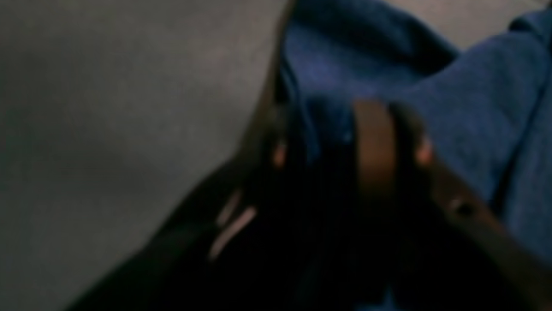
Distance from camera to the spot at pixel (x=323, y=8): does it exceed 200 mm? no
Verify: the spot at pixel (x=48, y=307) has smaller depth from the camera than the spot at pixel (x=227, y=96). yes
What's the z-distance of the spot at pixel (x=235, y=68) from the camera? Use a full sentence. Measured from the camera, the spot at pixel (x=235, y=68) is 135 mm away.
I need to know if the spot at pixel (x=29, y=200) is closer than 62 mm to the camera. no
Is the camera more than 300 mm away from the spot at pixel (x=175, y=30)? no
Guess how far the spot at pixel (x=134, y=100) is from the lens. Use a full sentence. The spot at pixel (x=134, y=100) lies at roughly 123 mm from the camera.
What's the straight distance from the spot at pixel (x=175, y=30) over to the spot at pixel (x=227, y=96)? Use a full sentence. The straight-line distance between the spot at pixel (x=175, y=30) and the spot at pixel (x=227, y=96) is 22 mm.
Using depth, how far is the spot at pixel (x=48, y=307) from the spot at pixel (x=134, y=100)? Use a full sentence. A straight line from the spot at pixel (x=48, y=307) to the spot at pixel (x=134, y=100) would be 52 mm long.
